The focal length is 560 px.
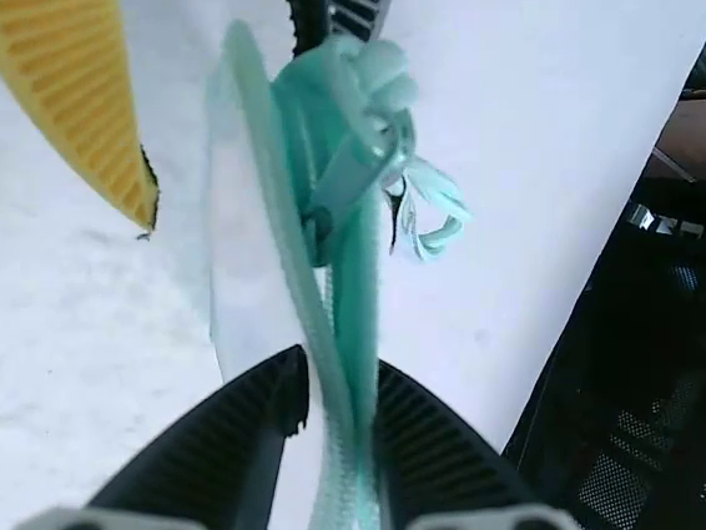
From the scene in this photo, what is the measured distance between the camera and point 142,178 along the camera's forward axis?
4.61 inches

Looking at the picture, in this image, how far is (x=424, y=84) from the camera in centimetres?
35.2

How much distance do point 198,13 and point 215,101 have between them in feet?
0.131

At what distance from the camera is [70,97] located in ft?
0.317

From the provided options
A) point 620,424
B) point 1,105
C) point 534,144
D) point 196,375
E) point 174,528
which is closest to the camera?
point 174,528

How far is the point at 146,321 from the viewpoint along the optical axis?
11.58 inches

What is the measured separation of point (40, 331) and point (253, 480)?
0.218m

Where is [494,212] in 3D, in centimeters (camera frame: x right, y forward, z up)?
(10.6, 42.2, 3.9)

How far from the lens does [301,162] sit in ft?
0.397

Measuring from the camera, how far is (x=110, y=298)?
28.0cm

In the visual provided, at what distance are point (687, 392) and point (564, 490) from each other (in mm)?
166

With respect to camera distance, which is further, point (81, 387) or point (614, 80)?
point (614, 80)

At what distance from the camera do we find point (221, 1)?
0.269m

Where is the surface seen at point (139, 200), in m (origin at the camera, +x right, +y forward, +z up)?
(-0.045, 0.119, 0.014)

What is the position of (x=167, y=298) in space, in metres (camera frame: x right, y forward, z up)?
(-0.098, 0.297, -0.018)

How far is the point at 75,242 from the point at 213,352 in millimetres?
98

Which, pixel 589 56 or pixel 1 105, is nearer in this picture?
pixel 1 105

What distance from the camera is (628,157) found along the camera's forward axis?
488mm

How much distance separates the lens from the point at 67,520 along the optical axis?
0.242 ft

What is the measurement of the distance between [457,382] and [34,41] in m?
0.408

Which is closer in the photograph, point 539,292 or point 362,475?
point 362,475

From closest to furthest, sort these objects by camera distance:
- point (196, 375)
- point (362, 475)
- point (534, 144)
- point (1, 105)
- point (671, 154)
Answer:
1. point (362, 475)
2. point (1, 105)
3. point (196, 375)
4. point (534, 144)
5. point (671, 154)

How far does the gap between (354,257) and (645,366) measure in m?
0.560
